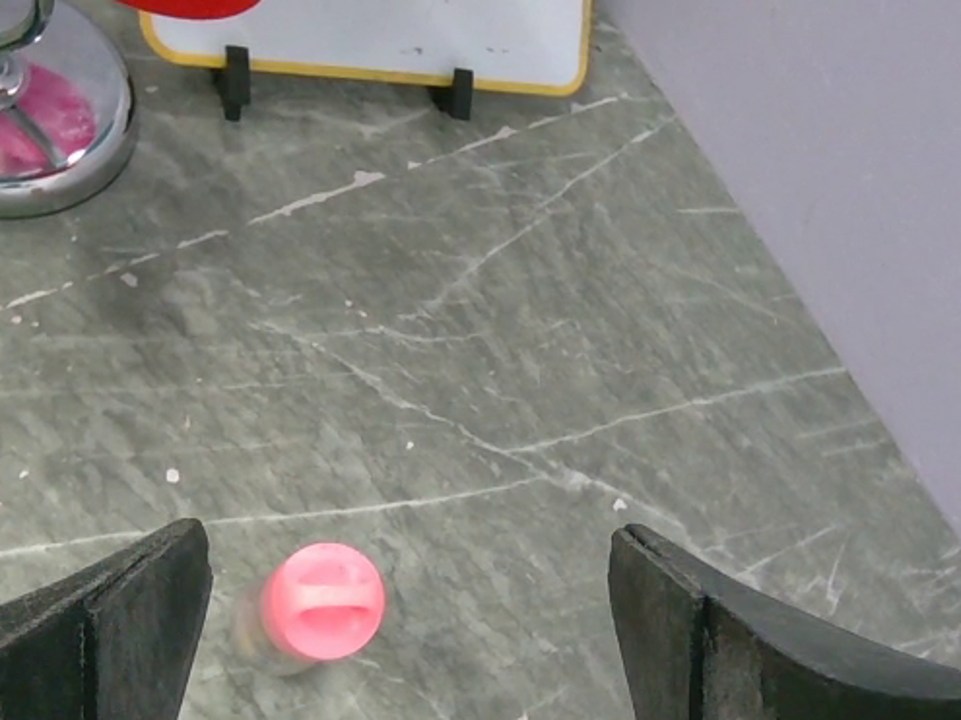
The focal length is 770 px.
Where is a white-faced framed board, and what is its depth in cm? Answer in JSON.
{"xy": [408, 33], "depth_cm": 48.3}
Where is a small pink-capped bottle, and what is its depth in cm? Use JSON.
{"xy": [317, 610], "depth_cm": 26.5}
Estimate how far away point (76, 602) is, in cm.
9.7
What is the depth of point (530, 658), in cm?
42.8
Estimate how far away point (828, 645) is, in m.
0.086
